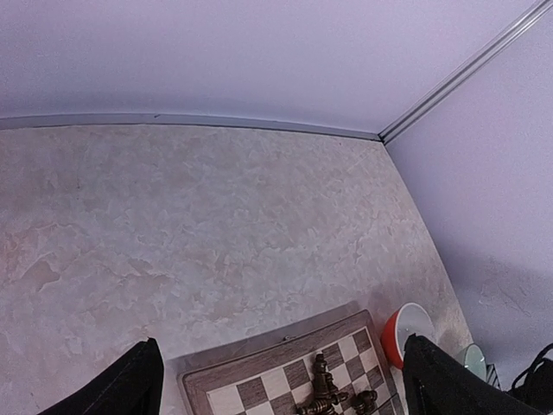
* **farther one between point (509, 185) and point (460, 204):** point (460, 204)
* **deeper object, point (182, 230) vs point (445, 22):** point (445, 22)
* **distance from point (374, 112) to point (63, 59) (mm):** 662
* **range point (509, 185) to point (182, 230) (mm):** 723
* **point (116, 399) distance from lens (mm):** 64
* **foreground pick, point (374, 112) vs point (63, 59):** point (63, 59)
